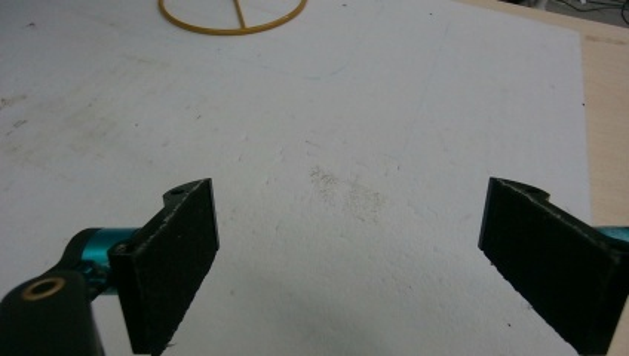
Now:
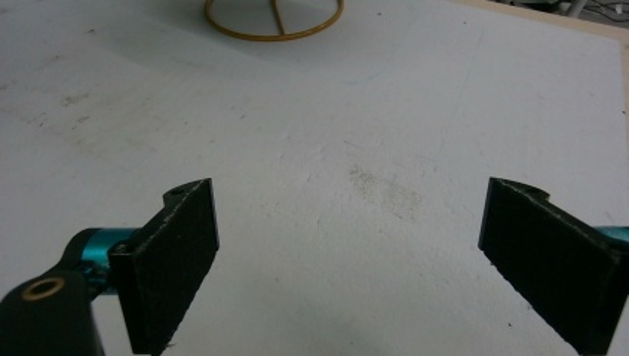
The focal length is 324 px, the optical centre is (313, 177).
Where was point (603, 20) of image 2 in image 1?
[567, 10]
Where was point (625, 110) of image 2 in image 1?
[585, 102]
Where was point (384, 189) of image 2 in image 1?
[347, 190]
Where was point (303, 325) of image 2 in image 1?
[259, 341]
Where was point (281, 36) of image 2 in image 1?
[241, 29]
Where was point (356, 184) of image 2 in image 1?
[317, 186]
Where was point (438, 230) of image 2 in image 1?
[401, 232]
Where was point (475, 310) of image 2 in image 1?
[437, 315]
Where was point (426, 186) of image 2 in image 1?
[389, 185]
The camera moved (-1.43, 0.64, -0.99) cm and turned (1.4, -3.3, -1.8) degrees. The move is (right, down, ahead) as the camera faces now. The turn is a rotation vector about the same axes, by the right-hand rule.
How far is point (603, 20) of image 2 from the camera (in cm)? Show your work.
Match in image 1: (567, 10)
Lens distortion: small
Without the rotation = (567, 10) rotated by (-1.4, 3.3, 1.8) degrees = (600, 21)
Disparity in x = 600 - 603 = -3 px, too small to triangulate
Depth by eye ~ 156.6 cm
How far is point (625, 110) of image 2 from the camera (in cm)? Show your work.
Match in image 1: (585, 102)
Lens distortion: small
Without the rotation = (585, 102) rotated by (-1.4, 3.3, 1.8) degrees = (619, 116)
Disparity in x = 619 - 625 = -6 px, too small to triangulate
Depth by eye ~ 25.7 cm
